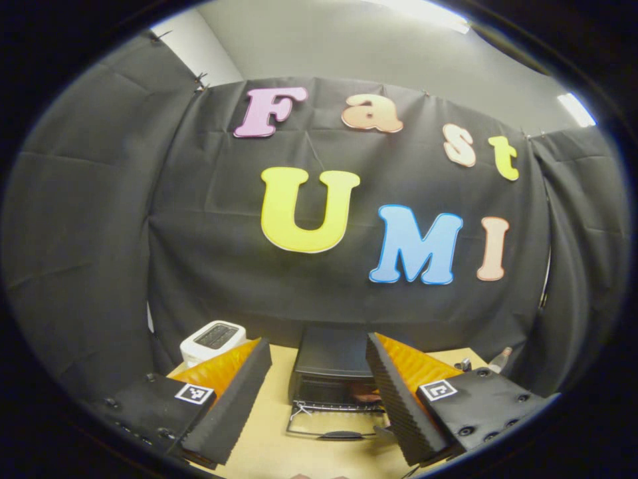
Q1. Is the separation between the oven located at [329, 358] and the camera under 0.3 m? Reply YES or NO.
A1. NO.

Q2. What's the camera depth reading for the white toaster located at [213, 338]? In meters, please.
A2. 0.51 m.

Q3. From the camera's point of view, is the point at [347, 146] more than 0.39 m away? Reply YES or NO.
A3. YES.

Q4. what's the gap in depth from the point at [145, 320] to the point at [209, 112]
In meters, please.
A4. 0.10 m.

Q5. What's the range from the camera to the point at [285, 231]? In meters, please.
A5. 0.74 m.

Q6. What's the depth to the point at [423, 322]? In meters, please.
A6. 0.74 m.

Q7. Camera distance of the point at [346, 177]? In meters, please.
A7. 0.74 m.

